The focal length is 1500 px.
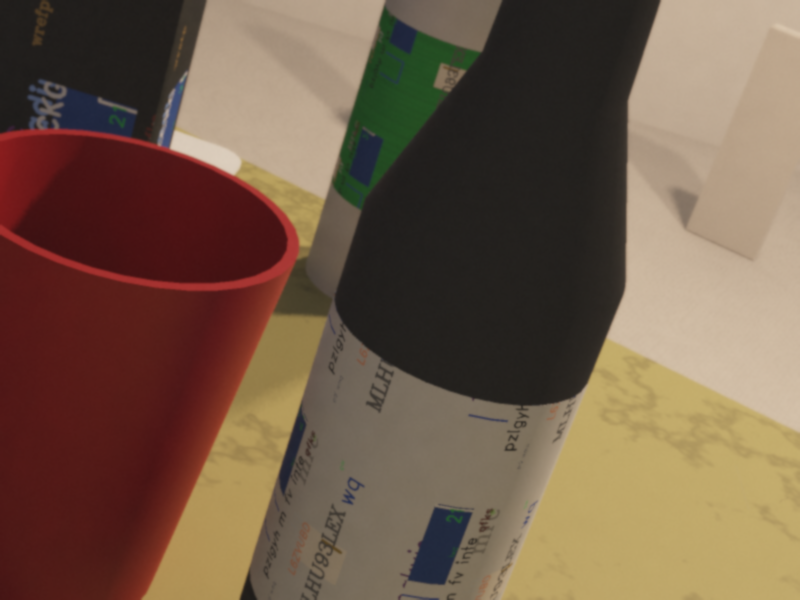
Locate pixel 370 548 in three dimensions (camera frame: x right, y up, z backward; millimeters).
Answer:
(-6, -54, -328)

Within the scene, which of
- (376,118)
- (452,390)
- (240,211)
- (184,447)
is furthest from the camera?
(376,118)

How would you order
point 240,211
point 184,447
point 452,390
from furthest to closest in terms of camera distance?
point 240,211 > point 184,447 > point 452,390

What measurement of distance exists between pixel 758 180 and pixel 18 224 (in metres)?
2.782

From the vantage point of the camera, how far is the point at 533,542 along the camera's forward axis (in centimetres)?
48.7

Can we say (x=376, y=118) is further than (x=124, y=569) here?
Yes

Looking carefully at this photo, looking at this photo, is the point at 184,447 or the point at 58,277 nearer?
the point at 58,277

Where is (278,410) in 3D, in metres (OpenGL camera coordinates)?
(-0.041, -0.038, -0.513)

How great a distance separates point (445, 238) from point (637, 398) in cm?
31.9

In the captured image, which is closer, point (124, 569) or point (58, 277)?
point (58, 277)

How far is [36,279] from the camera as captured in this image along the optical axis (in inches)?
13.02

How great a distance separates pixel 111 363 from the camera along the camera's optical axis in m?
0.340

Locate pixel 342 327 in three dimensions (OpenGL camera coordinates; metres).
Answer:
(-0.012, -0.006, -0.323)

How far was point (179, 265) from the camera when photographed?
40.8 centimetres

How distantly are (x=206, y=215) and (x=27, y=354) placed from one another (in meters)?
0.078

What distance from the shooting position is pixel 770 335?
2757 millimetres

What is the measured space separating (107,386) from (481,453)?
0.292ft

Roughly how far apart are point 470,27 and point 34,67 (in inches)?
6.53

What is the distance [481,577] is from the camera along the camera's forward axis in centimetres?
33.7

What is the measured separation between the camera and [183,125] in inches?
110.83

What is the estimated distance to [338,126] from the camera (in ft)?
10.067

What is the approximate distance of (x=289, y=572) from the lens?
34.2 centimetres

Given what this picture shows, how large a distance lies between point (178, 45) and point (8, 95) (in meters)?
0.068
